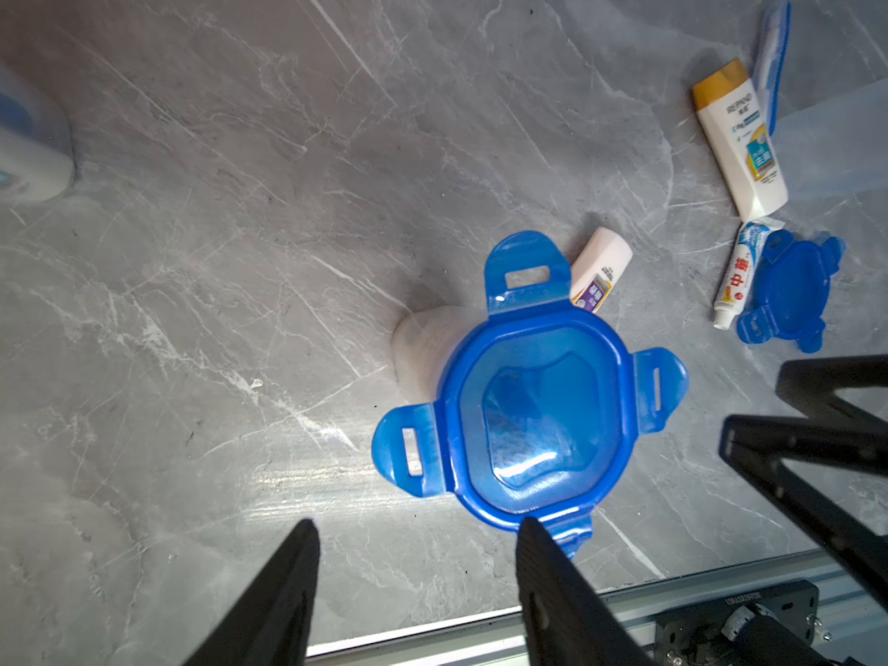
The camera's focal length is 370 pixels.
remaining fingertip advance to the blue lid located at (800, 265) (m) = 0.270
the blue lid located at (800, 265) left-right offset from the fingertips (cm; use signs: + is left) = -35.3
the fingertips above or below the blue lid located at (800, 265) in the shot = below
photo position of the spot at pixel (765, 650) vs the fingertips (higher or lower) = lower
